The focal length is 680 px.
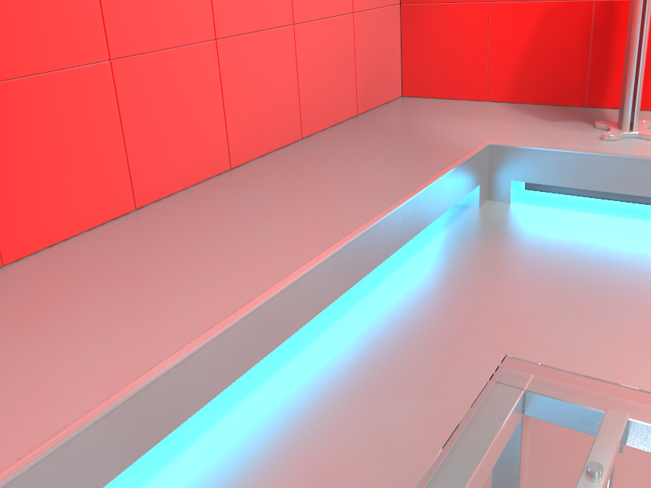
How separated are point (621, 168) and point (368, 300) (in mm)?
1166

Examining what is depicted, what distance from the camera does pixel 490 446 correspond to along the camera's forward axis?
0.47 metres

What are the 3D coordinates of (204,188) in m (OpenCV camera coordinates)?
(-0.44, -0.20, 2.49)

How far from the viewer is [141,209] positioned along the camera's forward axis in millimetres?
2310

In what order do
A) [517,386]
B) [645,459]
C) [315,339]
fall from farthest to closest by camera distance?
[315,339] → [517,386] → [645,459]

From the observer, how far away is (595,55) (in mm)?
3205

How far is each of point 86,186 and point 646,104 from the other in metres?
2.52

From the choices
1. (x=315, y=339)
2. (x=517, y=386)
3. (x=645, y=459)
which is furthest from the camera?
(x=315, y=339)

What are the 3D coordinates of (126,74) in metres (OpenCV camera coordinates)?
(-0.64, -0.54, 2.18)

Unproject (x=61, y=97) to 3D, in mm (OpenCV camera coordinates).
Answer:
(-776, -430, 1991)

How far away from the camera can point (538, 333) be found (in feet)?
6.25

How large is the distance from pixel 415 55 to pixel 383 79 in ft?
0.82

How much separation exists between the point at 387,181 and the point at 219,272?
2.81 ft

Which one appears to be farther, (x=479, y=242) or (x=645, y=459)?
(x=479, y=242)

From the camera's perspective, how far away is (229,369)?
1576mm

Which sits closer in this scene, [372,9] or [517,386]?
[517,386]

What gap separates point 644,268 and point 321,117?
1572 mm

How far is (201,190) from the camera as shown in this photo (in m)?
2.47

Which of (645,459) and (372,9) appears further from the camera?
(372,9)

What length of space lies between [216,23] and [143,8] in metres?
0.35

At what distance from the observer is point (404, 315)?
80.4 inches

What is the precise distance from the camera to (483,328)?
76.6 inches

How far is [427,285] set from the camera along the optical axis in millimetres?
2211
